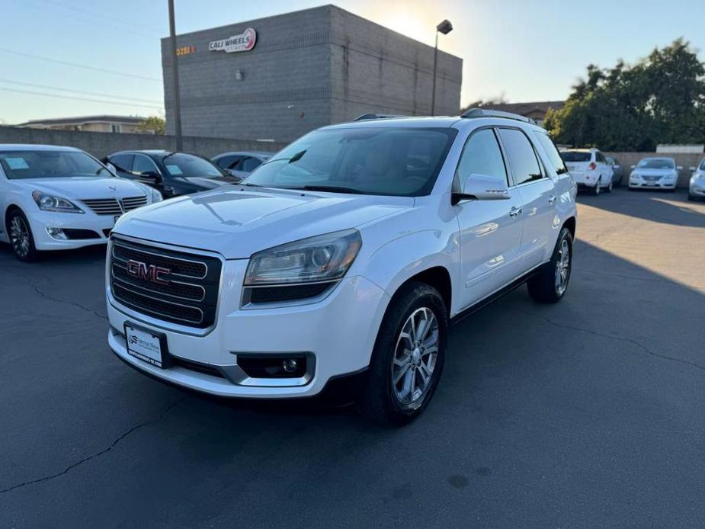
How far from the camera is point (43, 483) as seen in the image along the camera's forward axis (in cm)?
257

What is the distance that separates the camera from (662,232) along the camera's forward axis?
1084 cm

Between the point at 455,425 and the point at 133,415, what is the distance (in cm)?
201

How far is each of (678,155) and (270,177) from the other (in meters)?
27.6

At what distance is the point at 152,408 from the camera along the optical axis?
3.29m

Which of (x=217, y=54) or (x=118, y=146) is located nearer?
(x=118, y=146)

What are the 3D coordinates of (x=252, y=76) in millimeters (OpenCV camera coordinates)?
(-6796, -12787, 34750)

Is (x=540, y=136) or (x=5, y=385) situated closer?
(x=5, y=385)

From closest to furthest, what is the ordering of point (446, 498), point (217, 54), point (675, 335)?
1. point (446, 498)
2. point (675, 335)
3. point (217, 54)

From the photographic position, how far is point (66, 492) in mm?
2506

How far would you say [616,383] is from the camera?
12.3ft

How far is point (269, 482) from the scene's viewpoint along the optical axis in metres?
2.59

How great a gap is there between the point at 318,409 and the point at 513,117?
11.9 feet

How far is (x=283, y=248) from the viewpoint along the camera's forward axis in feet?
8.19

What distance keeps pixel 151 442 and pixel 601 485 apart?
95.9 inches

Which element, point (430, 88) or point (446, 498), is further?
point (430, 88)

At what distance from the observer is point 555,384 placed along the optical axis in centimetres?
369

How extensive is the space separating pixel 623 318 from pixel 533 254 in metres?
1.33

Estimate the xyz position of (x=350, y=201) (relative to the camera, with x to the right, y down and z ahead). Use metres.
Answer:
(-0.01, -0.38, 3.08)

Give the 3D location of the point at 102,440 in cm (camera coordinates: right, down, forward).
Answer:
(-143, 101, 293)

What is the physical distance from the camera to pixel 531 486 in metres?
2.56

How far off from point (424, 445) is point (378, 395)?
1.43ft

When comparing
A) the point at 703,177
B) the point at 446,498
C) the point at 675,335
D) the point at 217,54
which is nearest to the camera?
the point at 446,498
